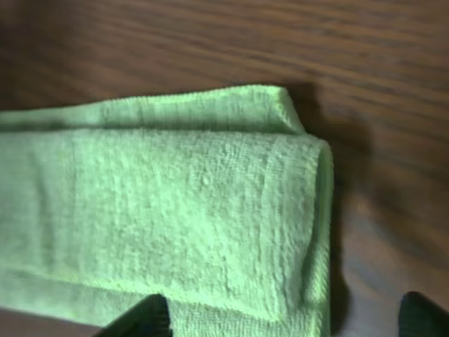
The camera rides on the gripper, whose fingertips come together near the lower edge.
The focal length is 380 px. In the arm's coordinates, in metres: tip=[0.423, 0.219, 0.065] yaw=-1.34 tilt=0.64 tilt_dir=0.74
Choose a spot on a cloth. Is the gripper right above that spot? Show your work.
Cloth: at (112, 201)
Where the gripper would land: (337, 284)
Gap right in the image ≈ -0.109 m
Gap up in the image ≈ 0.036 m
Image right, in the arm's axes = (cos(yaw), sin(yaw)) = (cos(-1.34), sin(-1.34)) = (0.229, -0.973)
Image up, in the arm's axes = (-sin(yaw), cos(yaw)) = (0.973, 0.229)
Move = gap right · image right + gap up · image up = -0.109 · (0.229, -0.973) + 0.036 · (0.973, 0.229) = (0.010, 0.114) m
Goal = tip + move = (0.423, 0.219) + (0.010, 0.114) = (0.433, 0.333) m
Length of the move = √(0.010² + 0.114²) = 0.114 m
Lined up (within 0.02 m)? 0.114 ≥ 0.02, so no
